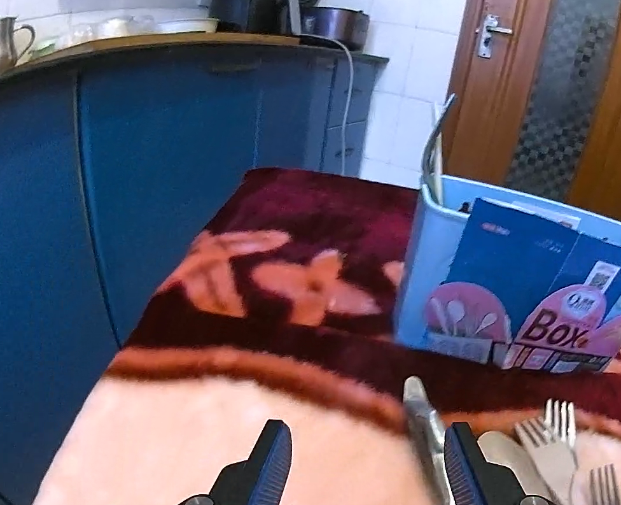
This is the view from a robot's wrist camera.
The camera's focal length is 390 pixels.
Query: Distance, the surface at (574, 382) to the surface at (441, 209)? Answer in centimetres.
Result: 16.4 cm
Query: Is the surface at (486, 123) farther from the camera than the surface at (515, 260), or is it the other way around?
Result: The surface at (486, 123)
Query: the depth at the surface at (574, 382)? Answer in centimetres.
Result: 22.3 cm
Query: Between the surface at (399, 126) and the surface at (441, 209), what's closest to the camera?
Result: The surface at (441, 209)
